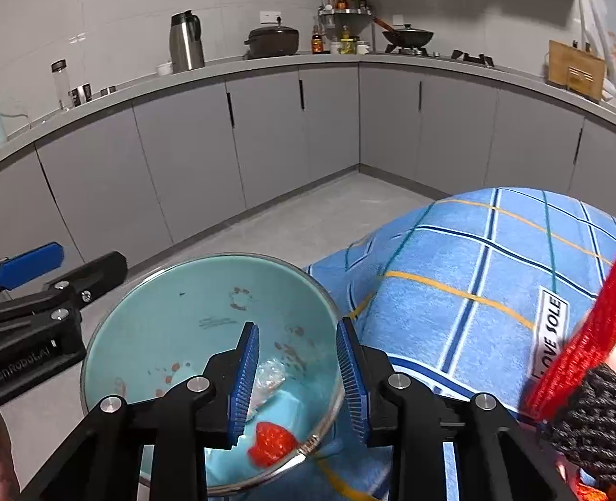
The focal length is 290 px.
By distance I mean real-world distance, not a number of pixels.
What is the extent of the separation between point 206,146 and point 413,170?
44.12 inches

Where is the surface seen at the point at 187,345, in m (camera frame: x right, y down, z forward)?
(-0.142, 0.112, 0.315)

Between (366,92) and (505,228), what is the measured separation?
1.547 m

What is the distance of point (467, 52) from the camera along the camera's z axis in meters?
1.339

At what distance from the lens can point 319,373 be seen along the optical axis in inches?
11.58

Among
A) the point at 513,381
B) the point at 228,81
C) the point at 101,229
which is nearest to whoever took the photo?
the point at 513,381

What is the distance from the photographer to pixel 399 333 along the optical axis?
0.598 ft

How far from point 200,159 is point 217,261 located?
3.231ft

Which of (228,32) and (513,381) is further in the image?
(228,32)

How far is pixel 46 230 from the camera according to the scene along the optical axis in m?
0.763

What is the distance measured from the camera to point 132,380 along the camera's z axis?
0.237 m

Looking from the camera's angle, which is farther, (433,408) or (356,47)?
(356,47)

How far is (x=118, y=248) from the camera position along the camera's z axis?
3.368ft

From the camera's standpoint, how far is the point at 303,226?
4.682 ft

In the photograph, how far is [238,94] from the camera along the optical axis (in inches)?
43.30

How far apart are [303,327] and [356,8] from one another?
7.406 ft

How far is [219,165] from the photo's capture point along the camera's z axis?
3.937ft

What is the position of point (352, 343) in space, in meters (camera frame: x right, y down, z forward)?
(0.016, 0.033, 0.099)

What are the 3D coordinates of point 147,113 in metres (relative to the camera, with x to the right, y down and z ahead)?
(-0.580, -0.506, 0.876)

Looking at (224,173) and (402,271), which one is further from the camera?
(224,173)

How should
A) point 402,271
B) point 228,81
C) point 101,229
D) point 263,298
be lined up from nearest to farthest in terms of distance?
point 402,271, point 263,298, point 101,229, point 228,81

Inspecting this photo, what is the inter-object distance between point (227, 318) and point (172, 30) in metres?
1.142

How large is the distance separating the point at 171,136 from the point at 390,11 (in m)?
1.792
